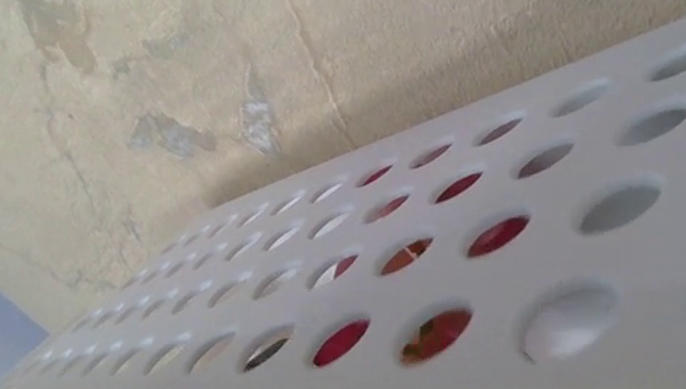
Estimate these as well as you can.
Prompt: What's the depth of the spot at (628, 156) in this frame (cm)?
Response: 7.2cm

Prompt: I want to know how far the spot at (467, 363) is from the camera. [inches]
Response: 2.4in

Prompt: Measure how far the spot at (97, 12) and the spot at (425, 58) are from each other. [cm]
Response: 9.7cm

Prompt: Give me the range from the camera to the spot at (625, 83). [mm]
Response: 88mm

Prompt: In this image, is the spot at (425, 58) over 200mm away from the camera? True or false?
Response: False

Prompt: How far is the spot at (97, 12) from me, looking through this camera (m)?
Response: 0.179m

